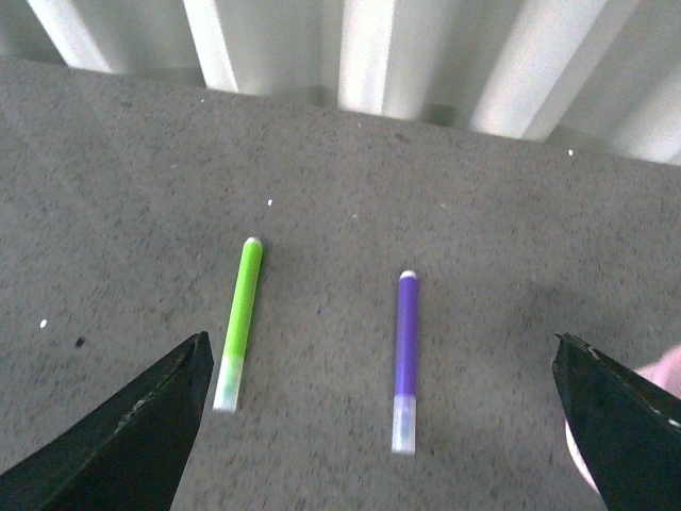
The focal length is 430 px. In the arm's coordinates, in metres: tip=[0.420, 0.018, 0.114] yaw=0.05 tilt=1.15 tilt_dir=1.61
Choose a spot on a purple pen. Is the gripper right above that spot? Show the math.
Purple pen: at (405, 357)
Where the gripper would land: (336, 486)
Offset right in the picture ≈ 0.048 m
Offset up in the picture ≈ 0.082 m
Picture right, in the arm's axes = (cos(yaw), sin(yaw)) = (cos(0.05), sin(0.05)) = (0.999, 0.050)
Picture up, in the arm's axes = (-sin(yaw), cos(yaw)) = (-0.050, 0.999)
Move = offset right × picture right + offset up × picture up = 0.048 × (0.999, 0.050) + 0.082 × (-0.050, 0.999) = (0.044, 0.084) m
Target = tip + move = (0.420, 0.018) + (0.044, 0.084) = (0.464, 0.102) m
Length of the move = √(0.044² + 0.084²) = 0.095 m
Lined up (within 0.02 m)? 0.095 ≥ 0.02, so no
